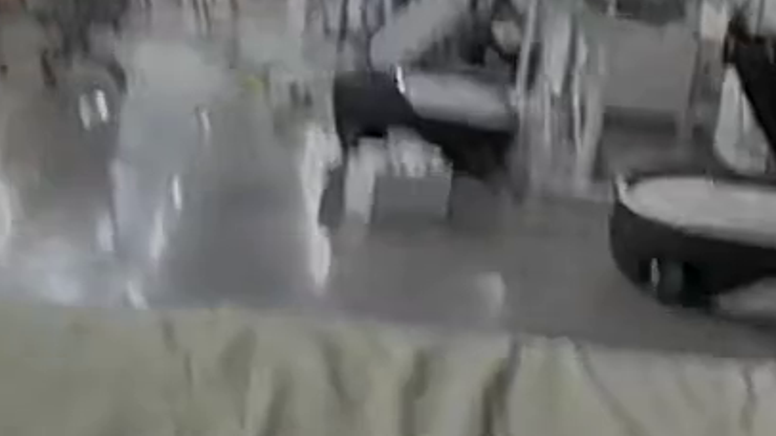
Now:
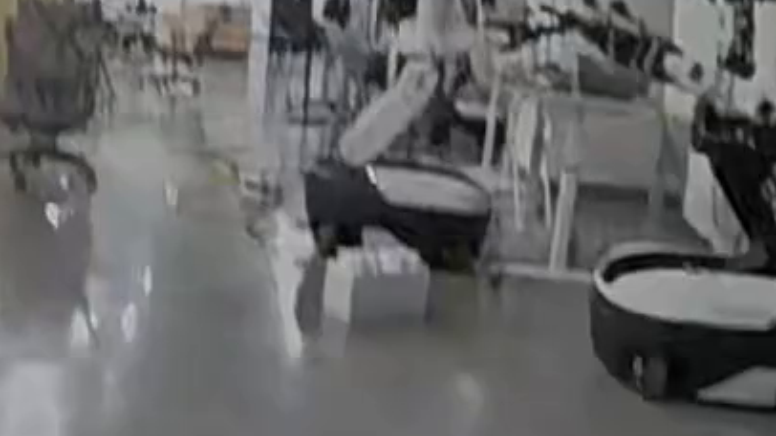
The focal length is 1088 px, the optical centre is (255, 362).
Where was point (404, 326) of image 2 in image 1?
[424, 224]
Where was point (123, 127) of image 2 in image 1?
[158, 36]
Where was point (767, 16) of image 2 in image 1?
out of view
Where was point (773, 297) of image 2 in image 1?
out of view
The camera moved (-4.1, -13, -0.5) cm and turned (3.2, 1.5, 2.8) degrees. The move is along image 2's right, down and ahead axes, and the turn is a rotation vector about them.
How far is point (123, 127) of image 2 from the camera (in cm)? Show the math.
Match in image 1: (158, 36)
Lens distortion: too large to triangulate
Estimated depth ~ 636.4 cm
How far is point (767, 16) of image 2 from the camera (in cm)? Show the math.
Match in image 1: out of view, so can't triangulate
Estimated depth ~ 253.4 cm
